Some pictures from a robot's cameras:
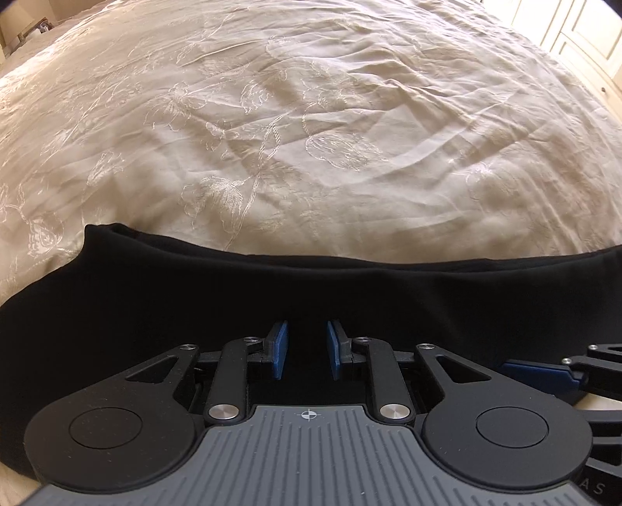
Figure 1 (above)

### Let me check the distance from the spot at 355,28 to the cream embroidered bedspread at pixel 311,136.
25.2 centimeters.

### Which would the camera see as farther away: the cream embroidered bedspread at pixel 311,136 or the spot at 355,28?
The spot at 355,28.

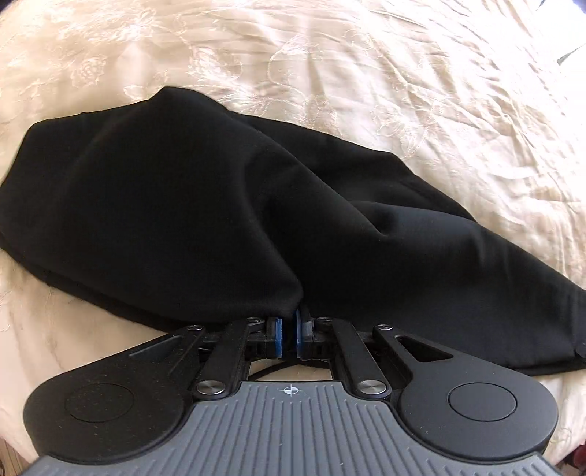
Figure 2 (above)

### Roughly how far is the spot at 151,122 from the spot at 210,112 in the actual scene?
3.1 centimeters.

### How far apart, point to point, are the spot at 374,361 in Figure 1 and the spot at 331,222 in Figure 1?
11.7 centimeters.

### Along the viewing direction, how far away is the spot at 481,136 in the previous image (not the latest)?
22.3 centimeters.

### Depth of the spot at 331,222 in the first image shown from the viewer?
18.8 centimeters.

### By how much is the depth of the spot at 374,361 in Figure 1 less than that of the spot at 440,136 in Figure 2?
10.4 centimeters.

